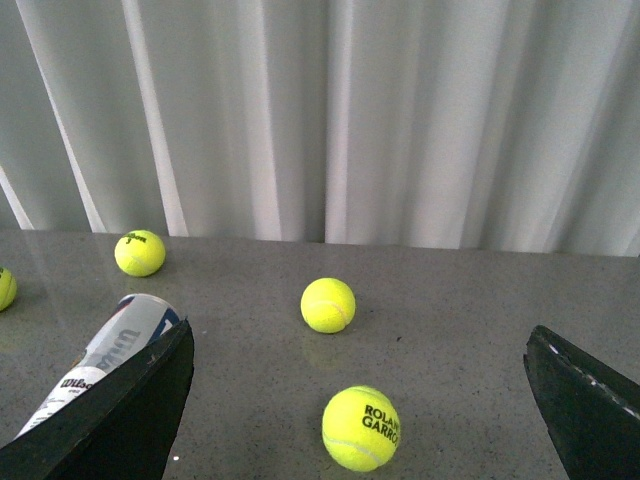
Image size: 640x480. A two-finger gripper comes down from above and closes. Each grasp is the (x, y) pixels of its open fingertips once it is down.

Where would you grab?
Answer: [[108, 259], [172, 249]]

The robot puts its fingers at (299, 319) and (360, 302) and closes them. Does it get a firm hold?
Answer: Yes

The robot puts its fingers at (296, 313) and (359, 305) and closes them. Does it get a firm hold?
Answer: Yes

